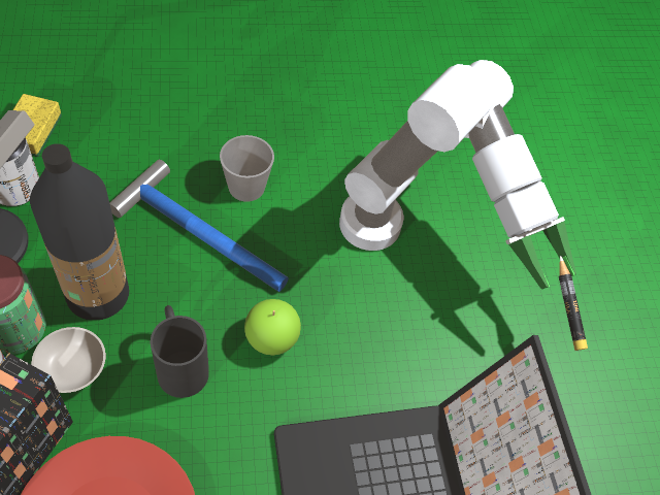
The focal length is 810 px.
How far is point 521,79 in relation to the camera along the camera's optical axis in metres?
1.46

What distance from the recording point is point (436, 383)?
112.2cm

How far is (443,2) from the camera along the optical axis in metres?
1.55

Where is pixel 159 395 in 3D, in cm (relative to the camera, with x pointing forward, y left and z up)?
(107.4, 22.7, -19.7)

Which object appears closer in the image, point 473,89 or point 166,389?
point 473,89

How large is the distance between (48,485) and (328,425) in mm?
354

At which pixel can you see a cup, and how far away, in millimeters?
(246,163), 1268 millimeters

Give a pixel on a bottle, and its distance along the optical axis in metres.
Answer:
[79, 235], 0.949 metres

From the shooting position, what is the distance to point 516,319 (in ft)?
3.90

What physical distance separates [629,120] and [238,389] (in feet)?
2.78

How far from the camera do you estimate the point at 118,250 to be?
41.25 inches

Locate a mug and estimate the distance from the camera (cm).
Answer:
[179, 348], 109.7 cm

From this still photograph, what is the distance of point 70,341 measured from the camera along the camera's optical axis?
1.09 m

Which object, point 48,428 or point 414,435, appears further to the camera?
point 414,435

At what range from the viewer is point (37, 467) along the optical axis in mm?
1001

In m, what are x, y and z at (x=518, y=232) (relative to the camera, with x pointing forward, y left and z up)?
(1.046, -0.244, 0.019)

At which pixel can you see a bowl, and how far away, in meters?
(70, 358), 1.086 meters

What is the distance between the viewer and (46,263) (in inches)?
45.87

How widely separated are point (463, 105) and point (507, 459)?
0.42 meters

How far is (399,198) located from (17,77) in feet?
2.20

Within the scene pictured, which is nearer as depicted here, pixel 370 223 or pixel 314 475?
pixel 314 475
